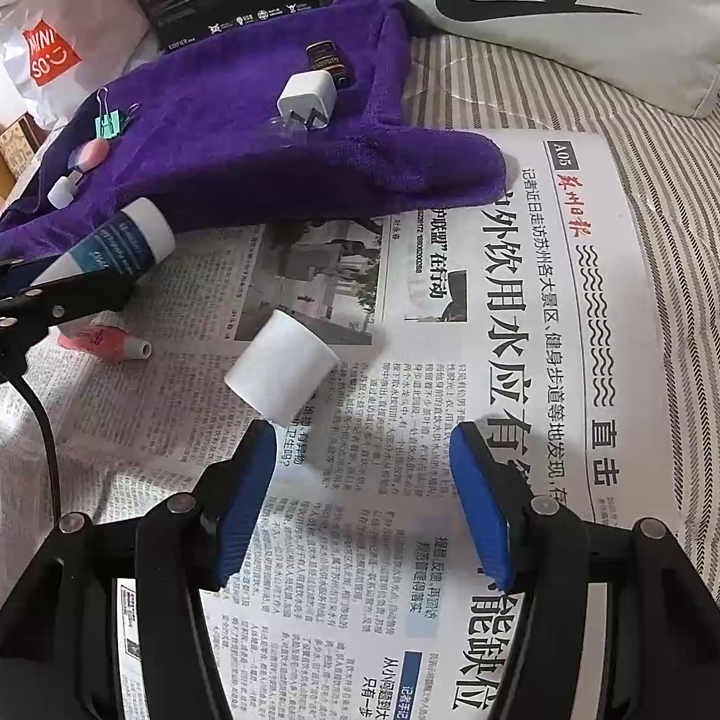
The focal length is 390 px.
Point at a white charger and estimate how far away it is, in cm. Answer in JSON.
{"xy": [308, 98], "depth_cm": 18.4}
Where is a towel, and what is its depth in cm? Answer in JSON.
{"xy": [199, 151], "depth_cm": 22.2}
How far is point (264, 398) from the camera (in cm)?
12.2
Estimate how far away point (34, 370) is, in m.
0.183
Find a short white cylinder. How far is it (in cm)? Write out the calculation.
Location: (287, 361)
Opposite edges: (250, 405), (311, 332)
Size in pixels = sqrt((311 - 250)^2 + (405 - 332)^2) = 95 px
True size ≈ 3.1 cm
Distance = focal length * true size / size in pixels = 390 * 3.1 / 95 = 12.7 cm
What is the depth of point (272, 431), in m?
0.114
